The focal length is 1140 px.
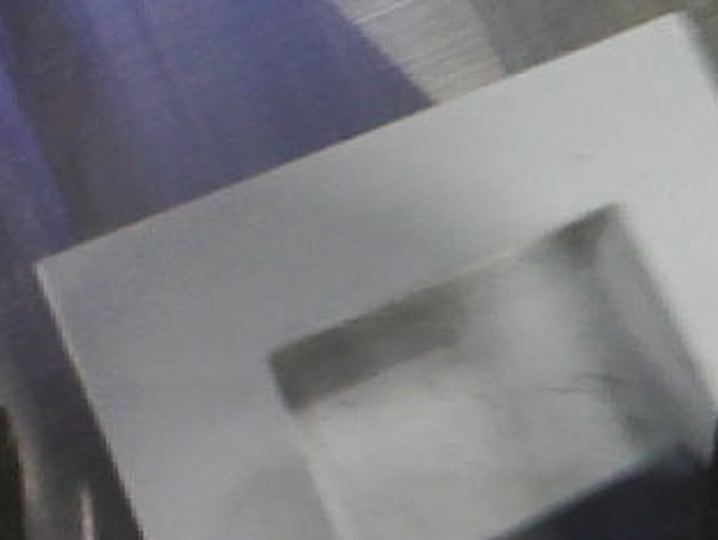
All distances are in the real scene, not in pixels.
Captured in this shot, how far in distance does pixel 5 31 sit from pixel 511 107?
11.3 cm

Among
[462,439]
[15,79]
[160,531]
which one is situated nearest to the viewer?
[160,531]

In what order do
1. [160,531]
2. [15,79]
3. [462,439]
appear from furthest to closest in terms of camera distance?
[15,79], [462,439], [160,531]

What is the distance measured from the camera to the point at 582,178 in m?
0.16

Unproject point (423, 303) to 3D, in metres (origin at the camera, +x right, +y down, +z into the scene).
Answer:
(0.009, 0.005, 0.162)

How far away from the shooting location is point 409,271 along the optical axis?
0.496 feet

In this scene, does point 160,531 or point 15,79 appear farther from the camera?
point 15,79

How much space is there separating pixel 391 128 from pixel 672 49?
0.04m

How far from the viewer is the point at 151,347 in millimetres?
140

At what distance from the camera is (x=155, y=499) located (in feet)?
0.46

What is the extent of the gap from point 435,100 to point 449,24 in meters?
0.02

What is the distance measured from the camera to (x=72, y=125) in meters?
0.22

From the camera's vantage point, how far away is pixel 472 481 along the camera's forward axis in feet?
0.53

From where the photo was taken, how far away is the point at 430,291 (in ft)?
0.53

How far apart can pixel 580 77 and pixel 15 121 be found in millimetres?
113

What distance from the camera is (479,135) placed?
0.15 metres

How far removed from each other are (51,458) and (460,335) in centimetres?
8.7

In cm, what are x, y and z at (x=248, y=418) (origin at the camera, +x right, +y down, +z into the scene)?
(-1.3, 1.8, 13.9)

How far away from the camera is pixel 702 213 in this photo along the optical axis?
0.16 meters

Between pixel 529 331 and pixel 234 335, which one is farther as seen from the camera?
pixel 529 331

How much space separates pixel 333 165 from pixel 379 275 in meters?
0.02

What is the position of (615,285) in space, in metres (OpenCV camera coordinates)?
(0.037, 0.002, 0.165)

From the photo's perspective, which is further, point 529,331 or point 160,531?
point 529,331
